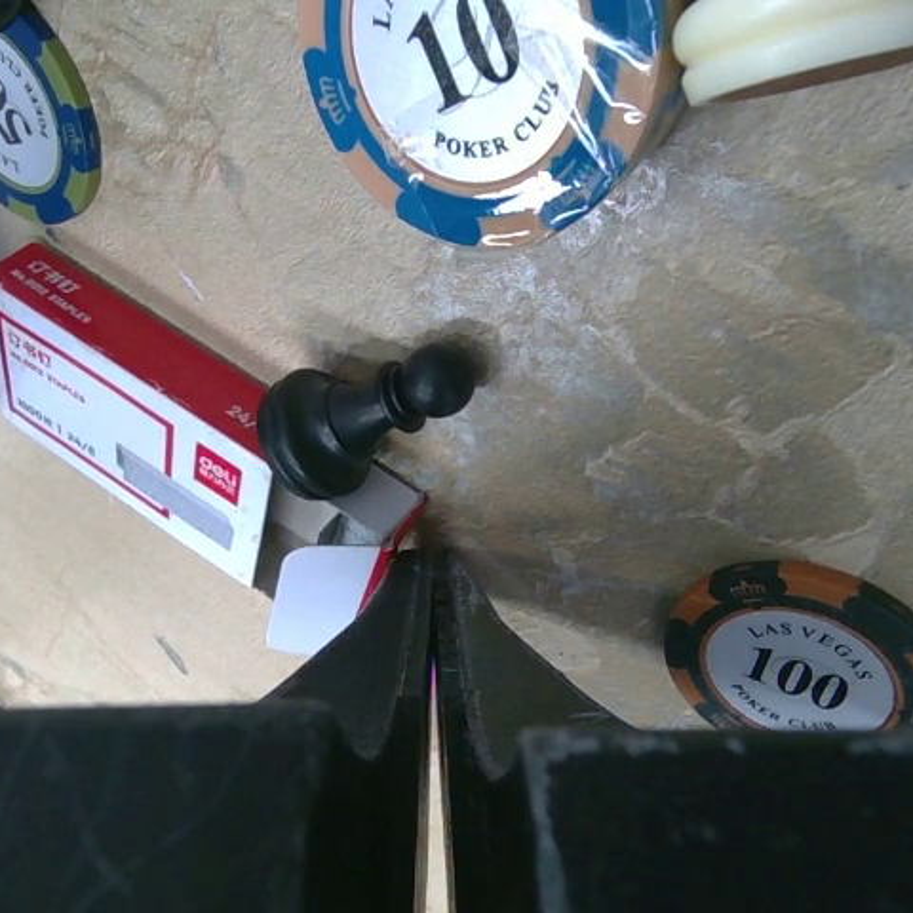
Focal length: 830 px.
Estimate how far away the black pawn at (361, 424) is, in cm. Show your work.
Actual span ≈ 3.2 cm
Endpoints: (263, 444), (466, 404)
Span in the image = sqrt((466 - 263)^2 + (444 - 404)^2) = 207 px
Depth = focal length * actual span / span in the image = 830 * 3.2 / 207 = 12.8 cm
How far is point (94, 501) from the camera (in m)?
0.21
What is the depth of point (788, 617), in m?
0.12
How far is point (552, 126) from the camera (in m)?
0.08
